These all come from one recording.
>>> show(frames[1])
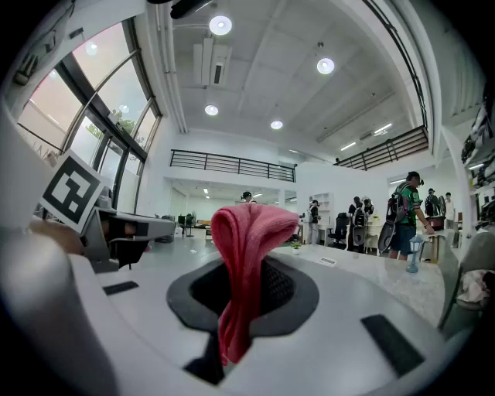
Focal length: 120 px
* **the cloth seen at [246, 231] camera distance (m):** 0.09
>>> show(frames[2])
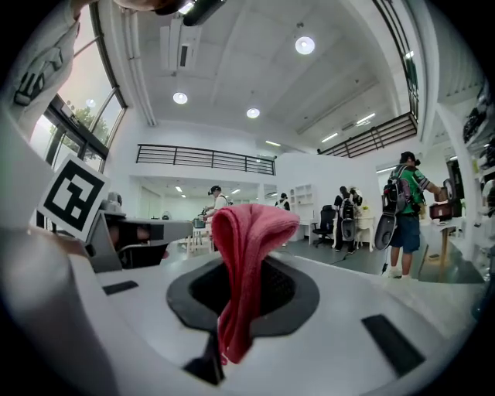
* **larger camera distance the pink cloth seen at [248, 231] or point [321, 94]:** point [321, 94]
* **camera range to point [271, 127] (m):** 5.62
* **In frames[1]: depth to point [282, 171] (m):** 5.79
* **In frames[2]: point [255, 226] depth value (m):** 0.09
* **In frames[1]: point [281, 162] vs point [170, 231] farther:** point [281, 162]
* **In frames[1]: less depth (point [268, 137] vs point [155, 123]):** point [155, 123]
